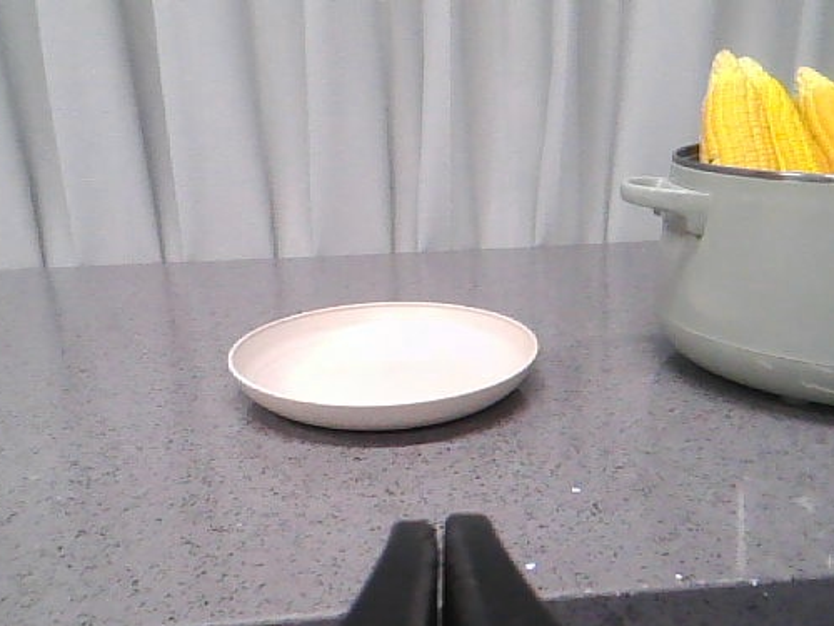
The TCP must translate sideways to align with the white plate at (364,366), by 1.6 inches to the left.
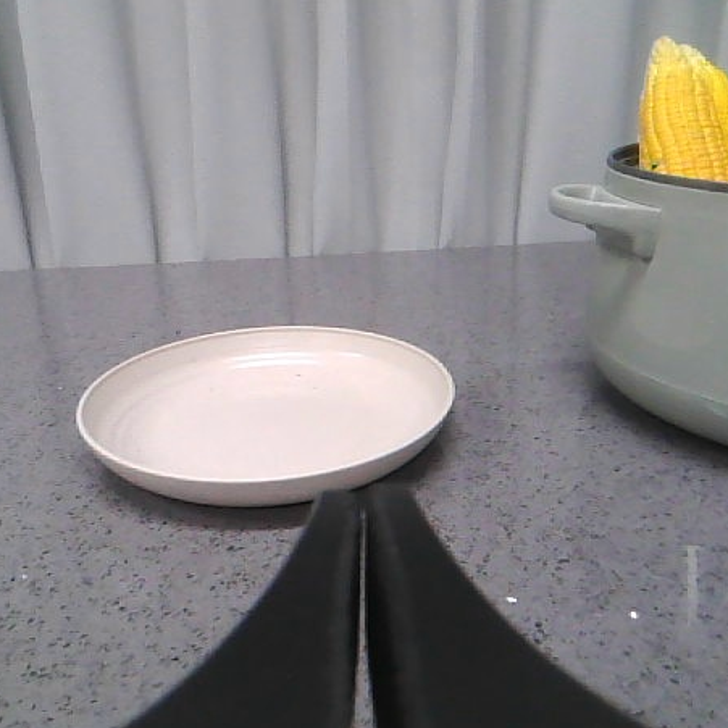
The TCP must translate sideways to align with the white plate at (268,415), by 1.8 inches to the left.
